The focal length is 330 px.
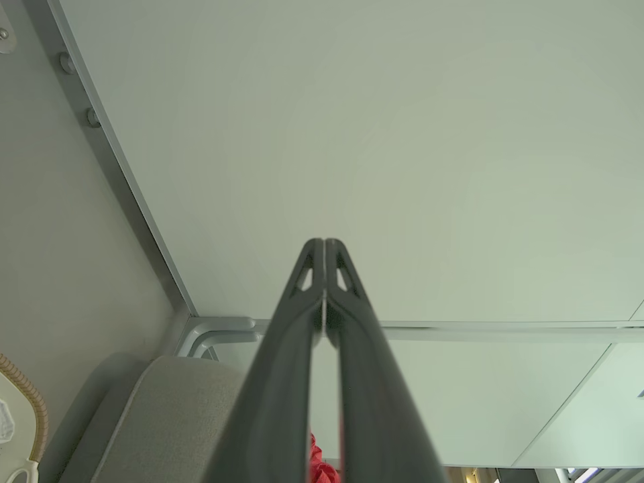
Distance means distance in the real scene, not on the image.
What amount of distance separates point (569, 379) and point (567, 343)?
0.598 feet

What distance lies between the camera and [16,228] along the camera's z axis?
1.582 feet

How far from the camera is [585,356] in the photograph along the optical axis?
33.86 inches

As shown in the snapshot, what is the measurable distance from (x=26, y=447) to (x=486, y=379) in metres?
1.027

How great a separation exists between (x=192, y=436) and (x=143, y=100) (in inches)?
22.93

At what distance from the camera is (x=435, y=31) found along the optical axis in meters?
0.449

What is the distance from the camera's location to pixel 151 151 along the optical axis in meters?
0.602

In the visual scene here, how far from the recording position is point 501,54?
0.456 metres

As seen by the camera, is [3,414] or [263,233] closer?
[3,414]

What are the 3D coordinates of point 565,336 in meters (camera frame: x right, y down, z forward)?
(0.604, 0.236, 0.812)

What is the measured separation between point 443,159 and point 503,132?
0.328 ft

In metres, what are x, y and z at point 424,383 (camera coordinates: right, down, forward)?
(0.311, 0.430, 1.004)

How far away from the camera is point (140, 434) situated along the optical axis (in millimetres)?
545

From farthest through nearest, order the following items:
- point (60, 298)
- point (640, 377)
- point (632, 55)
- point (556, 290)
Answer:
point (640, 377) > point (556, 290) > point (60, 298) > point (632, 55)

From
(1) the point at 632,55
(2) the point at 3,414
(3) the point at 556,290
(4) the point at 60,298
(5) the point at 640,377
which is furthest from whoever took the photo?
(5) the point at 640,377

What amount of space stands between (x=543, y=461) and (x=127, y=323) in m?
1.560

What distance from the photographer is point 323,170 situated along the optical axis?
604 mm

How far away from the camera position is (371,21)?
44.9 cm

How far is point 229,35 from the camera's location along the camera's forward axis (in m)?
0.472

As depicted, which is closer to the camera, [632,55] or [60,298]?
[632,55]

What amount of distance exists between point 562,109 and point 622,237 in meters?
0.323

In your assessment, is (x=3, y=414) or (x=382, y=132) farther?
(x=382, y=132)

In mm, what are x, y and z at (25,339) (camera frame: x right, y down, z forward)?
(-475, 159, 496)
